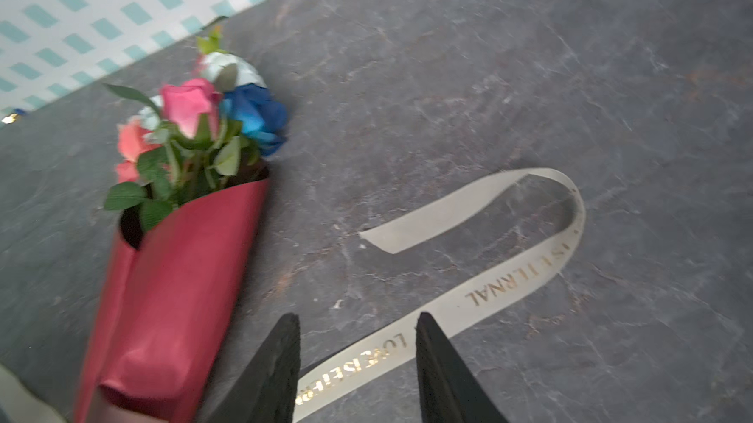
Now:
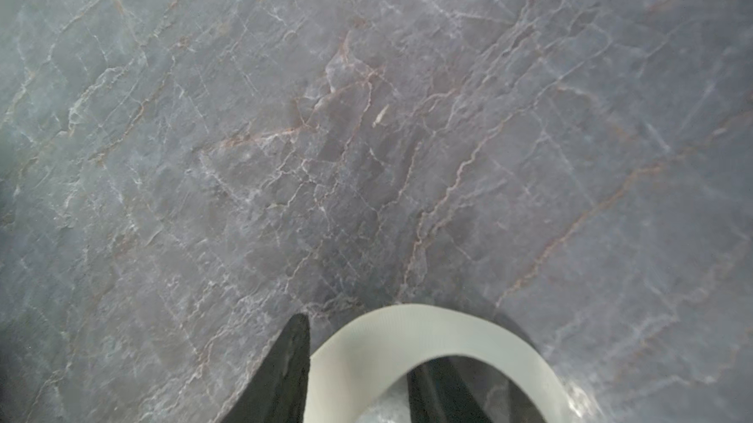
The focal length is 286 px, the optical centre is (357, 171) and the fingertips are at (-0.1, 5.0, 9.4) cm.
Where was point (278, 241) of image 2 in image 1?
[448, 140]
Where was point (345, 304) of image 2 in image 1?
[478, 168]
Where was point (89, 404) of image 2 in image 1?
[330, 195]
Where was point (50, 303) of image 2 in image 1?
[318, 151]
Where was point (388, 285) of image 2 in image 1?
[500, 163]
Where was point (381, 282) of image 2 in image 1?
[496, 161]
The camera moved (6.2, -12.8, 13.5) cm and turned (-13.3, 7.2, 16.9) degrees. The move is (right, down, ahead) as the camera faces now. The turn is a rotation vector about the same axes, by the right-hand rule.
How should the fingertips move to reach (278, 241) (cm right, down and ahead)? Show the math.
Match in image 1: (448, 140)
Lens distortion: small
Without the rotation = (448, 140) rotated by (13.3, -7.2, -16.9) degrees = (391, 51)
Shift in y = 51 − 241 = -190 px
Pixels from centre = 51 − 171 = -120 px
Depth = (focal length × move down − pixels from centre × move ahead) ÷ shift = (286 × (-12.8) − (-120) × 13.5) ÷ (-190) = (-3660.8 − (-1620)) ÷ (-190) = -2040.8 ÷ (-190) = 10.7 cm
Right of the camera = (x − centre x) × depth ÷ focal length = (278 − 357) × 10.7 ÷ 286 = -3.0 cm
Down from the camera = (y − centre y) × depth ÷ focal length = (241 − 171) × 10.7 ÷ 286 = 2.6 cm
From the fingertips = (right, down, depth) − fingertips = (-3.0, 2.6, 10.7) − (-0.1, 5.0, 9.4) = (-2.9, -2.4, 1.3) cm
Between the fingers? no
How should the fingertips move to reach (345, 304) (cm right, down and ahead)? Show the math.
Match in image 1: (478, 168)
Lens distortion: small
Without the rotation = (478, 168) rotated by (13.3, -7.2, -16.9) degrees = (426, 72)
Shift in y = 72 − 304 = -232 px
Pixels from centre = 72 − 171 = -99 px
Depth = (focal length × move down − pixels from centre × move ahead) ÷ shift = (286 × (-12.8) − (-99) × 13.5) ÷ (-232) = (-3660.8 − (-1336.5)) ÷ (-232) = -2324.3 ÷ (-232) = 10.0 cm
Right of the camera ≈ -0.4 cm
Down from the camera ≈ 4.4 cm
From the fingertips = (right, down, depth) − fingertips = (-0.4, 4.4, 10.0) − (-0.1, 5.0, 9.4) = (-0.3, -0.6, 0.6) cm
Between the fingers? maybe
